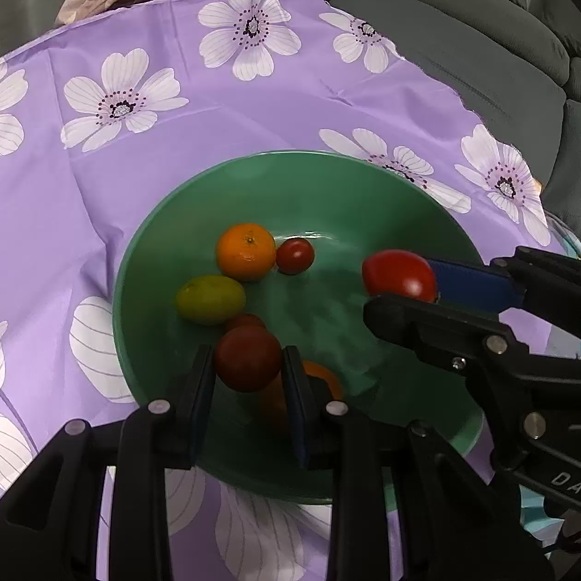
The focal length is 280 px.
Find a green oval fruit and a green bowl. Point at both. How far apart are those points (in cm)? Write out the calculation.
Green oval fruit: at (208, 299), depth ≈ 16.8 cm
Green bowl: at (354, 209), depth ≈ 19.4 cm
Difference across the image ≈ 12.1 cm
Depth difference = 19.4 - 16.8 = 2.6 cm
Distance = √(difference across the image² + depth difference²) = √(12.1² + 2.6²) = 12.4 cm
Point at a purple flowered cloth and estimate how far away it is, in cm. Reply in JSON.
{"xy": [16, 197], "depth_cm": 27.3}
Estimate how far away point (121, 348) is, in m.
0.11
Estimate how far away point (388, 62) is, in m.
0.40
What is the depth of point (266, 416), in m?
0.13
